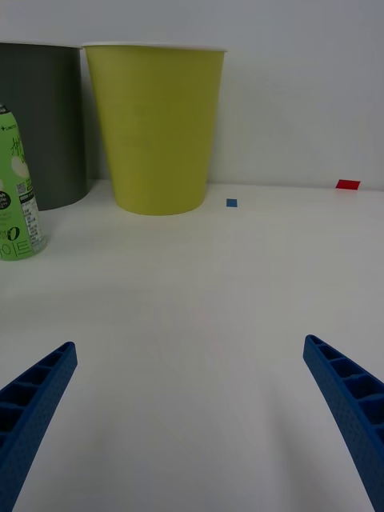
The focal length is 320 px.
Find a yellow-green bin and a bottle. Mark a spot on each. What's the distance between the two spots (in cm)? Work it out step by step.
Yellow-green bin: pixel (158, 120), depth ≈ 42.0 cm
Bottle: pixel (20, 232), depth ≈ 36.3 cm
Offset in the image plane ≈ 21.9 cm
Depth offset = 42.0 − 36.3 = 5.7 cm
Distance = √(offset in the image plane² + depth offset²) = √(21.9² + 5.7²) = 22.6 cm
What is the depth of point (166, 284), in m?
0.348
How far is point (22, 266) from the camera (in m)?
0.368
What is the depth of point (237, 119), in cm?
58.2
